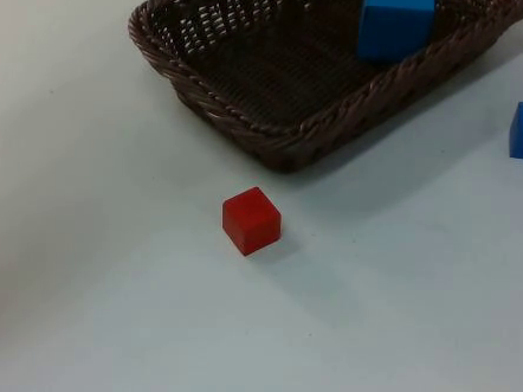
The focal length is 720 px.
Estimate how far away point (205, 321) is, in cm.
45.6
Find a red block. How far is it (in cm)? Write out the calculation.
Pixel: (251, 219)
Opposite edges: (238, 194), (264, 247)
Apparent span = √((264 - 238)² + (247 - 194)²) = 59 px
Real span ≈ 4.0 cm
Depth = focal length · real span / apparent span = 720 · 4.0 / 59 = 48.8 cm
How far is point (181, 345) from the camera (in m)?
0.446
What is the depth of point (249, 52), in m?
0.603
